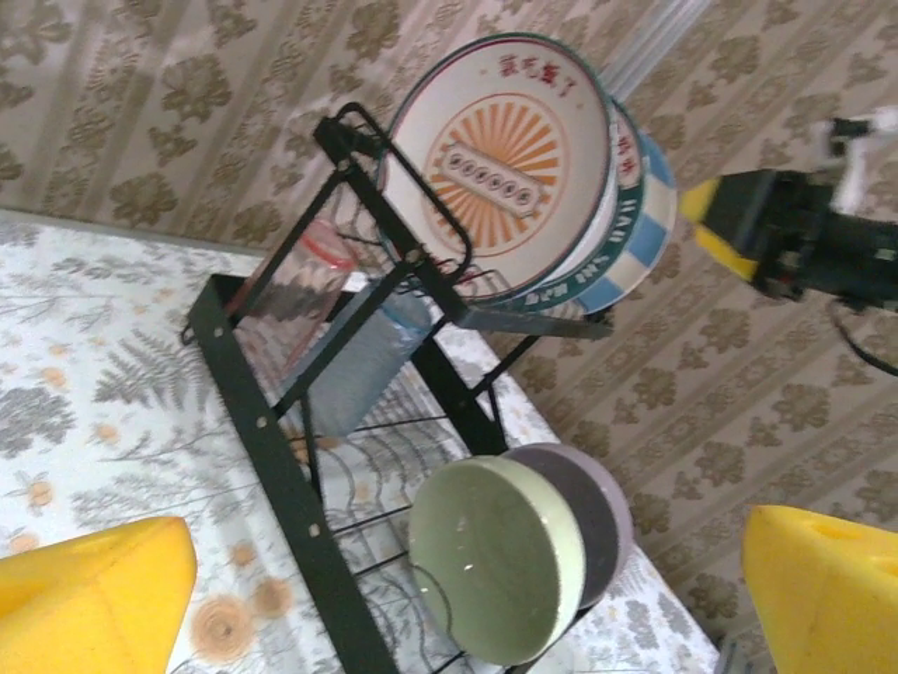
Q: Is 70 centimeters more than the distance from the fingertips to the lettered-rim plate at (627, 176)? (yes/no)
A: yes
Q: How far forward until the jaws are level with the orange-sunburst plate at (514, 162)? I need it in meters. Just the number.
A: 0.348
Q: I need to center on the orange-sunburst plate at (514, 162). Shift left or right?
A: right
